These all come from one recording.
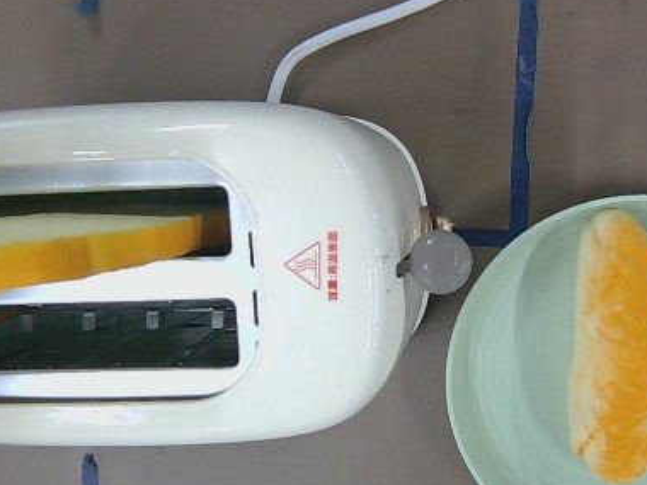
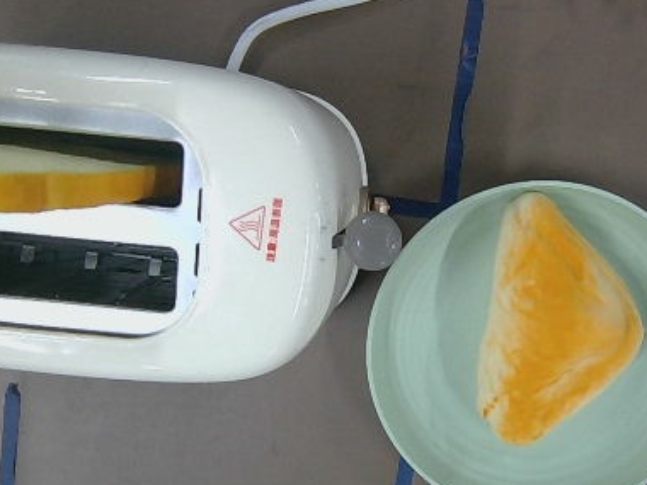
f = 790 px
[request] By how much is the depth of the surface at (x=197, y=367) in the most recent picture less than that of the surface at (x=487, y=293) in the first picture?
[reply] 88 mm.
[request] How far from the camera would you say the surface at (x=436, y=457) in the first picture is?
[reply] Around 445 mm.
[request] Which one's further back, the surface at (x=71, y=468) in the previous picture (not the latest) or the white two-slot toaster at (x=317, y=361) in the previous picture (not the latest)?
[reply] The surface at (x=71, y=468) in the previous picture (not the latest).
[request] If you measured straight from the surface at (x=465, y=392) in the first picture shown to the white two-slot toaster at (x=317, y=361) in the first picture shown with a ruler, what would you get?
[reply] Around 159 mm.
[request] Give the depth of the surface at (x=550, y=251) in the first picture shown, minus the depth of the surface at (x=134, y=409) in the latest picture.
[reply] -84 mm.
